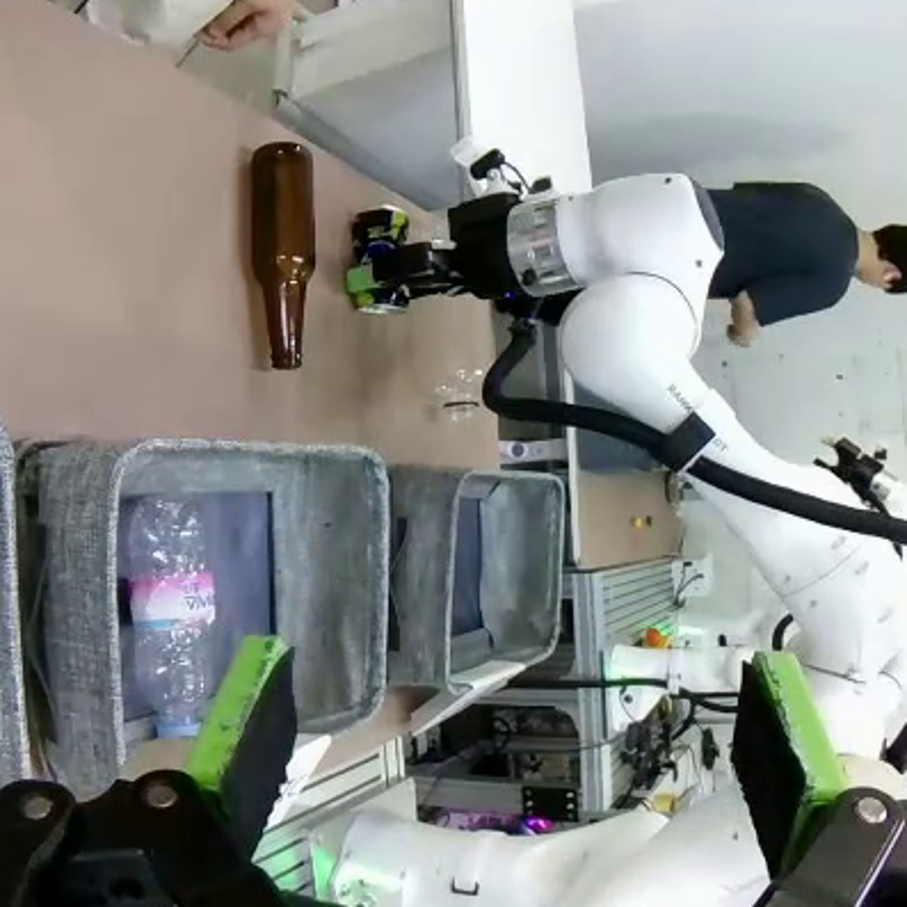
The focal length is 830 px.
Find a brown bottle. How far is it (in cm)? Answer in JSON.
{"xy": [284, 218], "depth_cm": 66.2}
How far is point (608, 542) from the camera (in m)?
2.190
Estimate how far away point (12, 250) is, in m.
0.466
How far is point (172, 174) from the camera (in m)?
0.599
